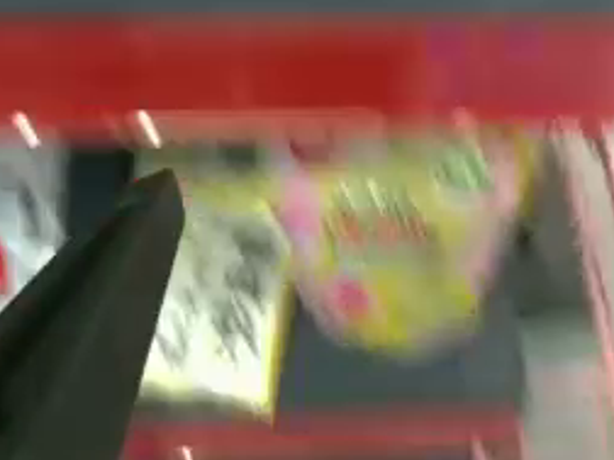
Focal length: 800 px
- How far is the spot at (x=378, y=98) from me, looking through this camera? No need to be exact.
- around 11 inches
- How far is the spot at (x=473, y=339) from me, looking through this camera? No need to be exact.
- around 25 inches
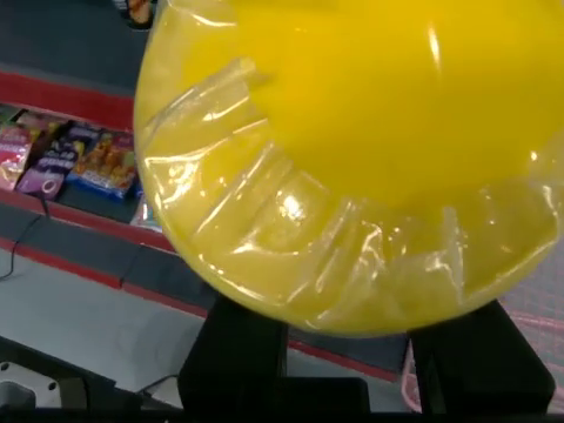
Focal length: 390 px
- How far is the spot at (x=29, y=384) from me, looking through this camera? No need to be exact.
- around 16 inches
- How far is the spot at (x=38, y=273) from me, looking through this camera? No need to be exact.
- around 55 inches
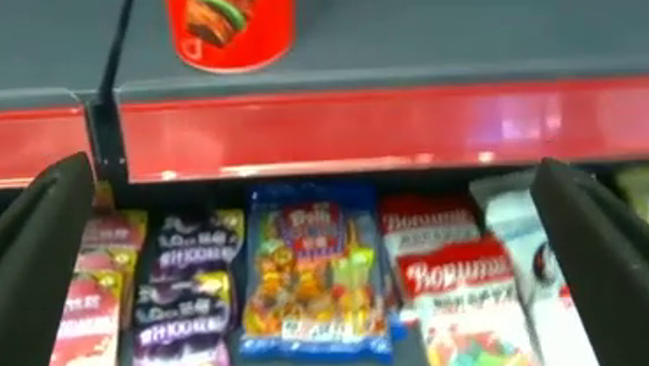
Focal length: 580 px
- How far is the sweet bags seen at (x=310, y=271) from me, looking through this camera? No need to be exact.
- around 25 inches
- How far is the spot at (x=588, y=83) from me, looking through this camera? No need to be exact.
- around 12 inches
